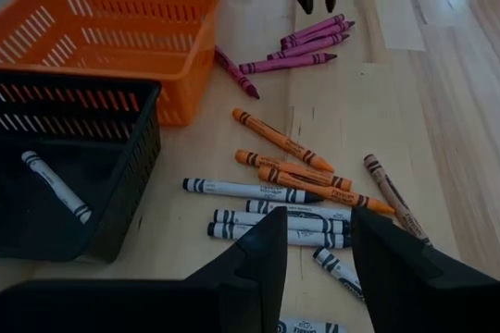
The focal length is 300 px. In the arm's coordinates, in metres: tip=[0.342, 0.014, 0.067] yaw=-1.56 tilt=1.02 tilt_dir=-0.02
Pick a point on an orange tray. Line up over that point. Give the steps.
Orange tray: at (122, 38)
Spot straight below the gripper: (304, 282)
Offset right in the picture ≈ -0.164 m
Offset up in the picture ≈ 0.211 m
Picture right, in the arm's axes = (cos(yaw), sin(yaw)) = (cos(-1.56), sin(-1.56)) = (0.011, -1.000)
Picture up, in the arm's axes = (-sin(yaw), cos(yaw)) = (1.000, 0.011)
Move = offset right · picture right + offset up · picture up = -0.164 · (0.011, -1.000) + 0.211 · (1.000, 0.011) = (0.209, 0.166) m
Goal = tip + move = (0.342, 0.014) + (0.209, 0.166) = (0.551, 0.180) m
Length of the move = √(0.209² + 0.166²) = 0.267 m
Already lined up (within 0.02 m)? 0.267 ≥ 0.02, so no
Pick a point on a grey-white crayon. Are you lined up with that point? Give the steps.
Grey-white crayon: at (328, 260)
Spot straight below the gripper: (304, 282)
Offset right in the picture ≈ 0.014 m
Offset up in the picture ≈ 0.011 m
Picture right, in the arm's axes = (cos(yaw), sin(yaw)) = (cos(-1.56), sin(-1.56)) = (0.011, -1.000)
Picture up, in the arm's axes = (-sin(yaw), cos(yaw)) = (1.000, 0.011)
Move = offset right · picture right + offset up · picture up = 0.014 · (0.011, -1.000) + 0.011 · (1.000, 0.011) = (0.011, -0.014) m
Goal = tip + move = (0.342, 0.014) + (0.011, -0.014) = (0.353, 0.000) m
Length of the move = √(0.011² + (-0.014)²) = 0.018 m
Lined up (within 0.02 m)? 0.018 < 0.02, so yes
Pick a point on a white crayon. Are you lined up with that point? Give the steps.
White crayon: at (67, 195)
Spot straight below the gripper: (304, 282)
Offset right in the picture ≈ -0.147 m
Offset up in the picture ≈ 0.048 m
Picture right, in the arm's axes = (cos(yaw), sin(yaw)) = (cos(-1.56), sin(-1.56)) = (0.011, -1.000)
Picture up, in the arm's axes = (-sin(yaw), cos(yaw)) = (1.000, 0.011)
Move = offset right · picture right + offset up · picture up = -0.147 · (0.011, -1.000) + 0.048 · (1.000, 0.011) = (0.046, 0.148) m
Goal = tip + move = (0.342, 0.014) + (0.046, 0.148) = (0.388, 0.162) m
Length of the move = √(0.046² + 0.148²) = 0.155 m
Lined up (within 0.02 m)? 0.155 ≥ 0.02, so no
